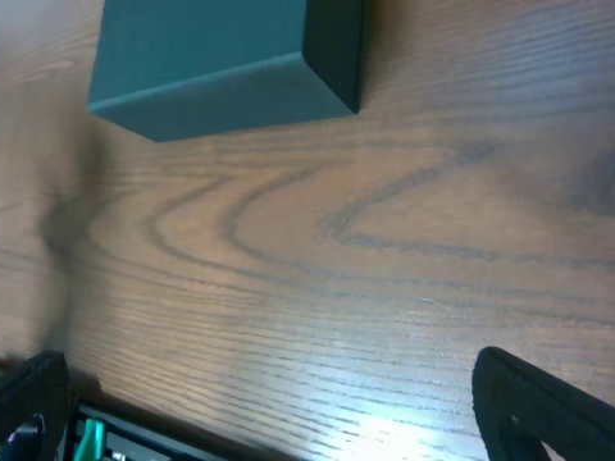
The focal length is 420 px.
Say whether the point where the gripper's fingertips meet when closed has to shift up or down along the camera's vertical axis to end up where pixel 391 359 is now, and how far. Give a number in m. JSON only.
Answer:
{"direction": "down", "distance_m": 0.043}

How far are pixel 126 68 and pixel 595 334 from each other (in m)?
0.33

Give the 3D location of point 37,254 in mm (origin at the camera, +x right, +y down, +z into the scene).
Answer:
(-328, 29, 473)

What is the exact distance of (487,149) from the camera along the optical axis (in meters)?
0.25

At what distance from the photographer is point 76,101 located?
48.3 centimetres

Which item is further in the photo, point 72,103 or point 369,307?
point 72,103

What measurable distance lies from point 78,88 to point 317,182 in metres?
0.37

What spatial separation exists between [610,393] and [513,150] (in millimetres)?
128

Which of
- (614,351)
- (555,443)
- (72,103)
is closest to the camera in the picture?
(555,443)

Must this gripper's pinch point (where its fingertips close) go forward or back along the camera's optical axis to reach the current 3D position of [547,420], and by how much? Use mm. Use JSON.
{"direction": "back", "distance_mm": 18}

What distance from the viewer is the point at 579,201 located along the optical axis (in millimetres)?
224

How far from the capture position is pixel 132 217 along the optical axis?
15.56 inches

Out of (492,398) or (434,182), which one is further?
(434,182)

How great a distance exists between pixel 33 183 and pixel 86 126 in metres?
0.12

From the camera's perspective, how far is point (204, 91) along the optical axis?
269mm

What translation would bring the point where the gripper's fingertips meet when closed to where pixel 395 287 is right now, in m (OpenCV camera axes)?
(0.063, 0.000, 0.167)

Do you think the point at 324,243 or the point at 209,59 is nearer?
the point at 209,59

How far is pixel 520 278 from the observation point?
23.0 cm

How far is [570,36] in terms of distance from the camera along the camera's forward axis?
0.781 feet

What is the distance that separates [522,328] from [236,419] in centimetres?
19.9

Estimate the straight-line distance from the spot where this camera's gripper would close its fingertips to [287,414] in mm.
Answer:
207

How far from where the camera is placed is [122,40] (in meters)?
0.31

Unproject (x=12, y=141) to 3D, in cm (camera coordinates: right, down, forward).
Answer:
(-42.7, -12.9, 55.7)

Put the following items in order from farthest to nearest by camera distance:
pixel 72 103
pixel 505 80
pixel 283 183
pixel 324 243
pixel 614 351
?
1. pixel 72 103
2. pixel 283 183
3. pixel 324 243
4. pixel 505 80
5. pixel 614 351

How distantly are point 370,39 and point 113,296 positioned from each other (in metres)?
0.32

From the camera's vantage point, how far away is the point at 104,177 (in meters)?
0.43

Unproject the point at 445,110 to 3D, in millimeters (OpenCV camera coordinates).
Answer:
(84, -74, 264)
